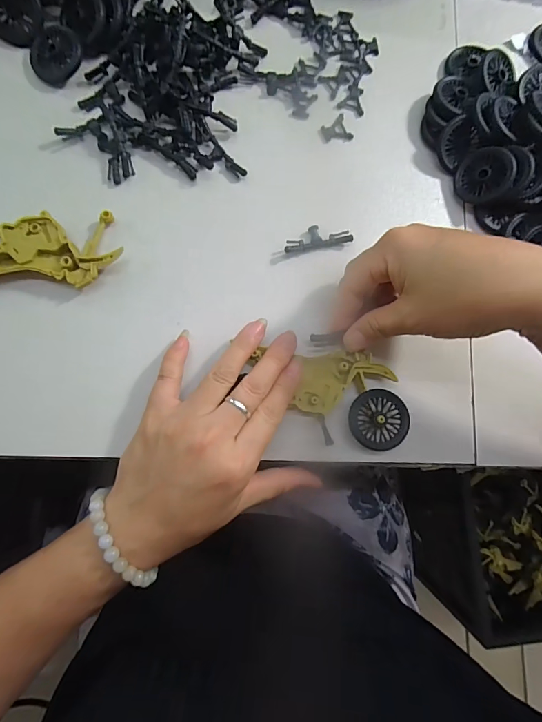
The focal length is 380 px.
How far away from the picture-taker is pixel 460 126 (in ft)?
0.906

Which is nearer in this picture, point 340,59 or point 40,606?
point 40,606

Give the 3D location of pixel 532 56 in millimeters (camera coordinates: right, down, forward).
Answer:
(211, -246, 311)

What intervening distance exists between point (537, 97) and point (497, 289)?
19.8 cm

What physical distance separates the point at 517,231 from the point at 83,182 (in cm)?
30.7

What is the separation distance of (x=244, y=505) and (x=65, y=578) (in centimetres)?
10.4

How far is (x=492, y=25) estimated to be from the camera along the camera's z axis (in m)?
0.314

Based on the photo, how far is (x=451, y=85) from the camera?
0.927ft

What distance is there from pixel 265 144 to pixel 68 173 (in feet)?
0.452

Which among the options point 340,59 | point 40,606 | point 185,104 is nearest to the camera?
point 40,606

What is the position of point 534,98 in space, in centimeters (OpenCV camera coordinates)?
(18.3, -18.2, 26.8)

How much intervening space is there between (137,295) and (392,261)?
16.0 cm

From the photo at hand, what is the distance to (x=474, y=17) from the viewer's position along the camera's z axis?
31.4cm

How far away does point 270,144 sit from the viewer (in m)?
0.279

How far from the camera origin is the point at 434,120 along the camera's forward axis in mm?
285

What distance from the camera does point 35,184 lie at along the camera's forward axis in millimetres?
257

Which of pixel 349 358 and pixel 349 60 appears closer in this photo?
pixel 349 358

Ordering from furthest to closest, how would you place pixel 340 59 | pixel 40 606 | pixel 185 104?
1. pixel 340 59
2. pixel 185 104
3. pixel 40 606

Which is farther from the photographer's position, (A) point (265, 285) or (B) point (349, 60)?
(B) point (349, 60)

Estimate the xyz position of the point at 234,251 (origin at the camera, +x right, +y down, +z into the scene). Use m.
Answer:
(-0.026, -0.076, 0.267)

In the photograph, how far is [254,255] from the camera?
0.268 m

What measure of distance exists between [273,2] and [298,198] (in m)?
0.158

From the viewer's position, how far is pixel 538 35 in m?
0.310
